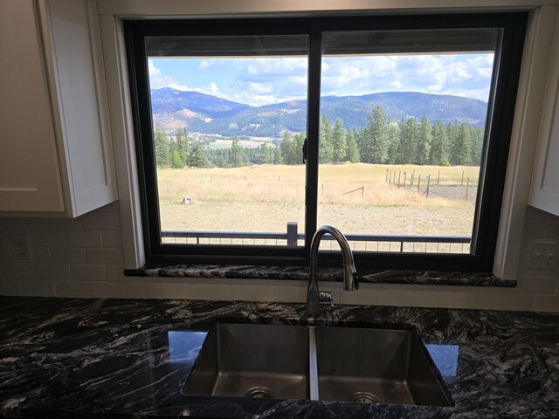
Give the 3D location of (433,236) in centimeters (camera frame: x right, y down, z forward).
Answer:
(69, 12, 155)

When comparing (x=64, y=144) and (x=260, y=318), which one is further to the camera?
(x=260, y=318)

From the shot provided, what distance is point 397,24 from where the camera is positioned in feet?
4.39

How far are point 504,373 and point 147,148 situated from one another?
158 centimetres

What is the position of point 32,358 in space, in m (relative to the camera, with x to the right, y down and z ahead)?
(-0.83, 0.50, 1.16)

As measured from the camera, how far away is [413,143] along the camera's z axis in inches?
57.0

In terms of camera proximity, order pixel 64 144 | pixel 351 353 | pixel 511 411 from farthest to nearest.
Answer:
1. pixel 351 353
2. pixel 64 144
3. pixel 511 411

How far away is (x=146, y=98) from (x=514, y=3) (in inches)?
57.1

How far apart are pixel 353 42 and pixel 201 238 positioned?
3.56 feet

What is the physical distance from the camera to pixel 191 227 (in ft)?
5.37

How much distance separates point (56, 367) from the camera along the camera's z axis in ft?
3.69

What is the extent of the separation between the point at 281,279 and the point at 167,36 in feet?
3.73

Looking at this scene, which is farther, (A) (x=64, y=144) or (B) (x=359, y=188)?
(B) (x=359, y=188)

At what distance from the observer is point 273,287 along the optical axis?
1524 millimetres

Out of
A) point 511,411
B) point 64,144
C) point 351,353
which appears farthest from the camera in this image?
point 351,353

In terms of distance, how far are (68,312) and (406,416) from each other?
1.36 meters

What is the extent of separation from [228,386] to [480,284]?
1.11m

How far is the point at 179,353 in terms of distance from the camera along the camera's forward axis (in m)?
1.20

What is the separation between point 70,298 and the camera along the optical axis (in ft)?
5.22

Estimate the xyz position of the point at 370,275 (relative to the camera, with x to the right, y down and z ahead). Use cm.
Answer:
(39, 28, 148)

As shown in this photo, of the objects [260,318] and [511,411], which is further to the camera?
[260,318]

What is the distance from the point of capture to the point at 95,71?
1.32 m

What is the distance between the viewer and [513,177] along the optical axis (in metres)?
1.36
